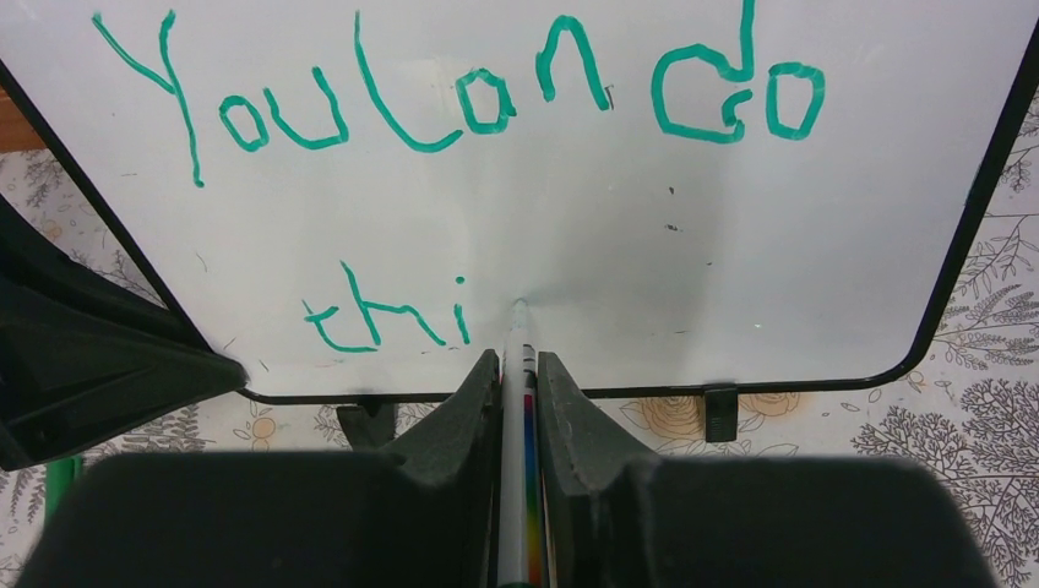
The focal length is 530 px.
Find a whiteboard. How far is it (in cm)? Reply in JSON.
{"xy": [680, 168], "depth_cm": 15.8}
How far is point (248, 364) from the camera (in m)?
0.239
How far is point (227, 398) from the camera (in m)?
0.284
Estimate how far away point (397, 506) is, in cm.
4.3
